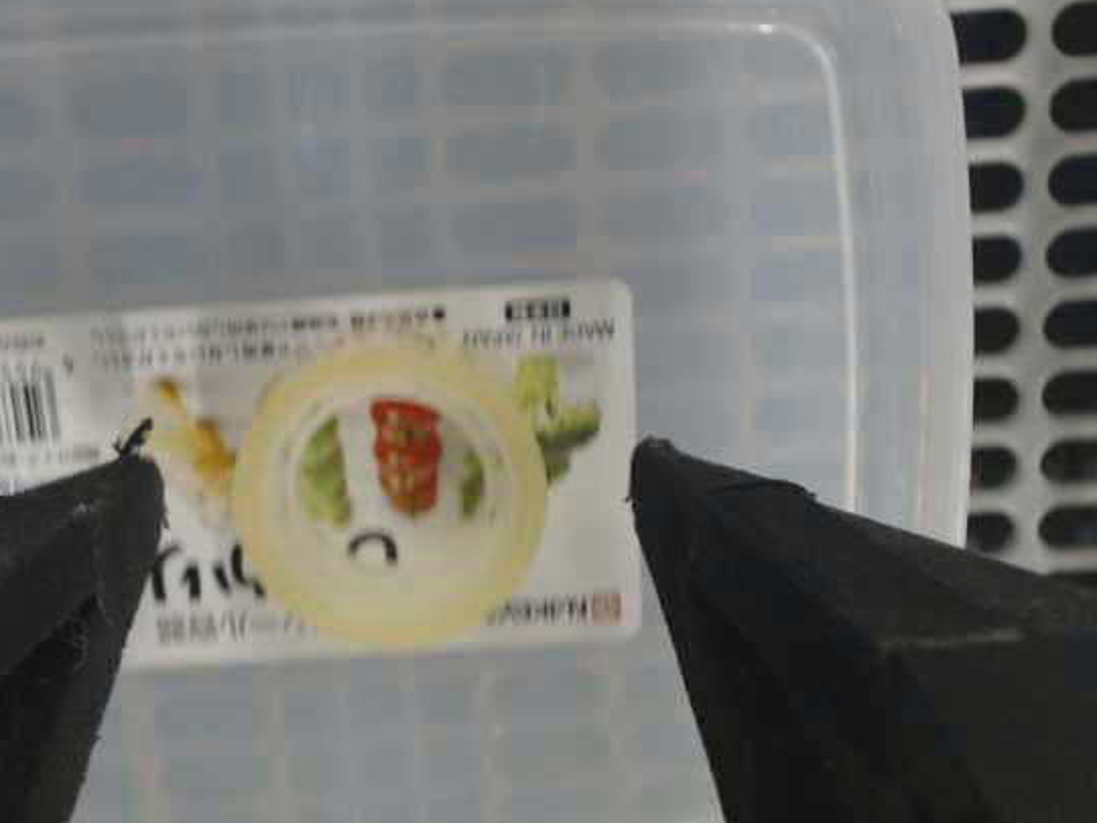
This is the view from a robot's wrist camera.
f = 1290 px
Q1. What's the camera depth reading for the cellophane tape located at (393, 492)? [m] Return JSON.
A1. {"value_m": 0.185}

Q2. check: width of the cellophane tape located at (393, 492) < 0.025 m? Return JSON.
A2. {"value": false}

